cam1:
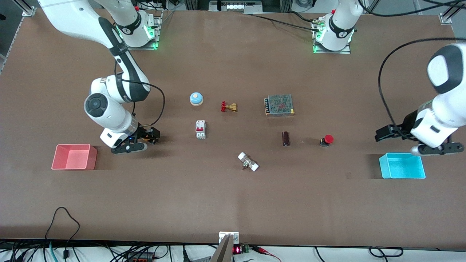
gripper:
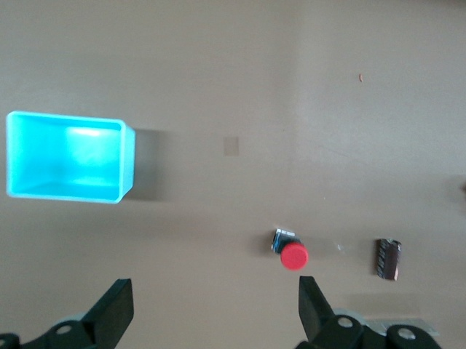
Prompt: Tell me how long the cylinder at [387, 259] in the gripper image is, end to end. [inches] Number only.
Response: 2.7

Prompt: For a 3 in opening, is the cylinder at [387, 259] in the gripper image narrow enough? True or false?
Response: true

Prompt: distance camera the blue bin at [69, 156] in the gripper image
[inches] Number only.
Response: 17.2

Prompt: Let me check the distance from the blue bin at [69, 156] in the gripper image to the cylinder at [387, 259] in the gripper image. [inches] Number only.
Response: 21.2

